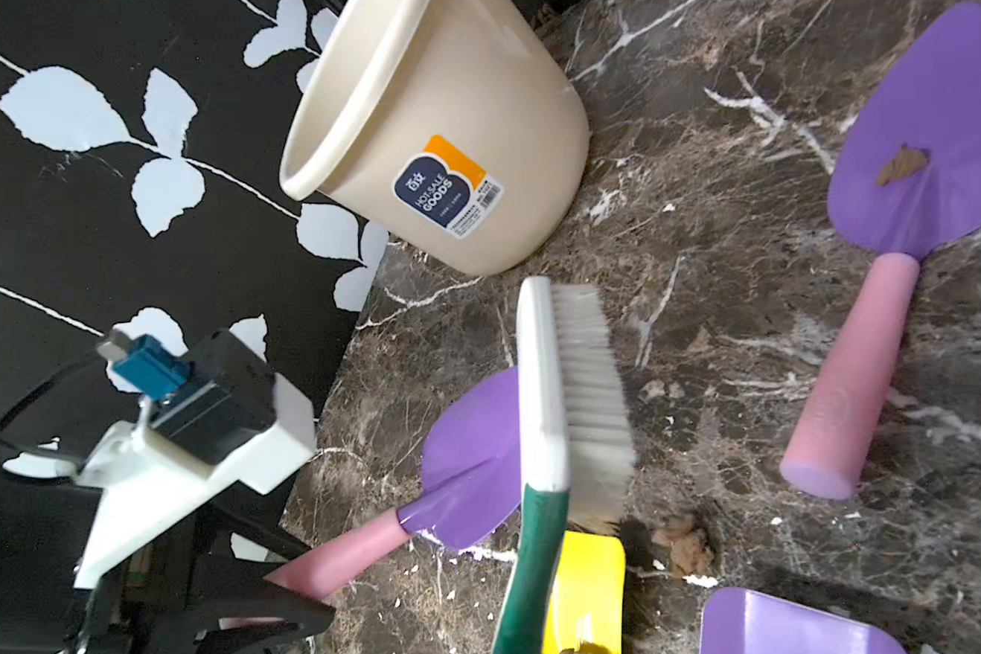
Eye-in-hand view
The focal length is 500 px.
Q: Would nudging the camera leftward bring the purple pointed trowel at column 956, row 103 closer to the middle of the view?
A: No.
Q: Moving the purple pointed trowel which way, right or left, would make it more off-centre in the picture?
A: Right.
